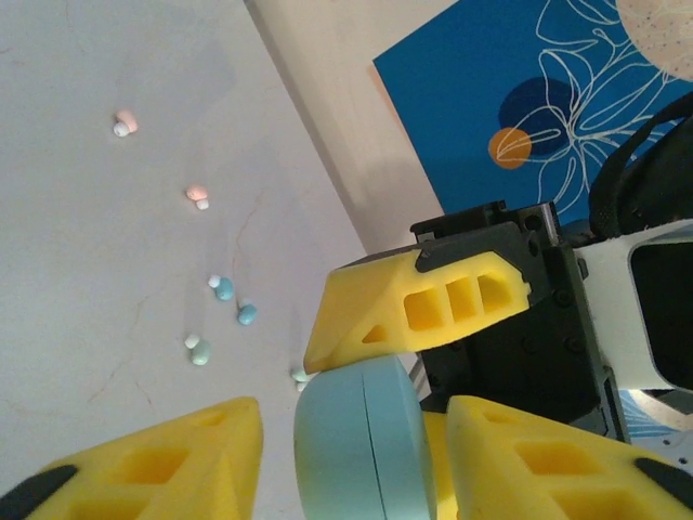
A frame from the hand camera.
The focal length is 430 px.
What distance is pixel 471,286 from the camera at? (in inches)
Approximately 4.6 inches.

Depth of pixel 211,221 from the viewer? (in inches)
Approximately 17.3 inches.

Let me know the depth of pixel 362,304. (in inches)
Approximately 4.4 inches.

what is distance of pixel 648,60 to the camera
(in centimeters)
Approximately 55.6 centimeters.

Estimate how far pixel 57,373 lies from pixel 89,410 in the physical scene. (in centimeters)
Approximately 3.2 centimeters.

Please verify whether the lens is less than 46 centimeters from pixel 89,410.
Yes.

